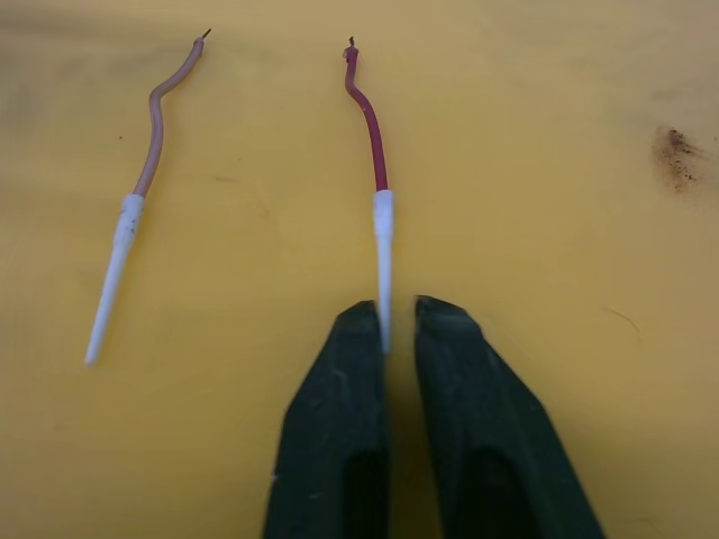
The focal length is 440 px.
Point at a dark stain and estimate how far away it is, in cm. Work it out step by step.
Position in the image: (675, 154)
Opposite edges: (655, 136), (697, 181)
Apparent span = √((697 - 655)² + (181 - 136)²) = 62 px
True span ≈ 1.9 cm
Depth = focal length · true span / apparent span = 440 · 1.9 / 62 = 13.5 cm
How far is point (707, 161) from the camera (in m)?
0.132
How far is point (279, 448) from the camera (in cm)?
6.5
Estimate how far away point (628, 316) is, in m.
0.107
